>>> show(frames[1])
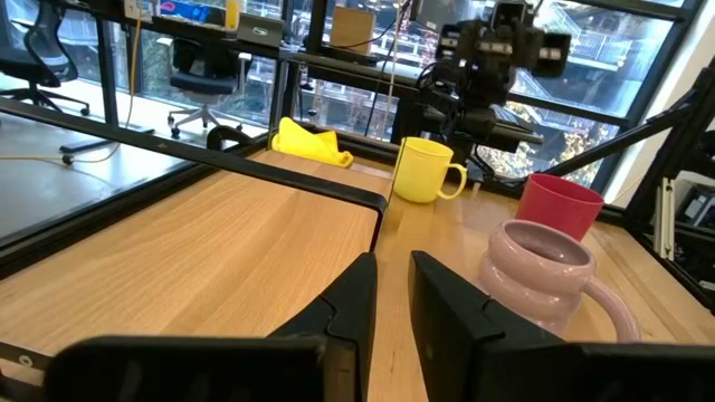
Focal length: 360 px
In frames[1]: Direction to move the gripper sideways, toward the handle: right.
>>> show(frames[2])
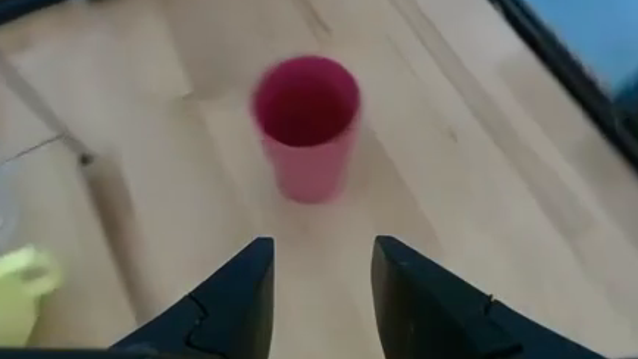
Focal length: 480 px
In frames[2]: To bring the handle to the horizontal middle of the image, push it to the right.
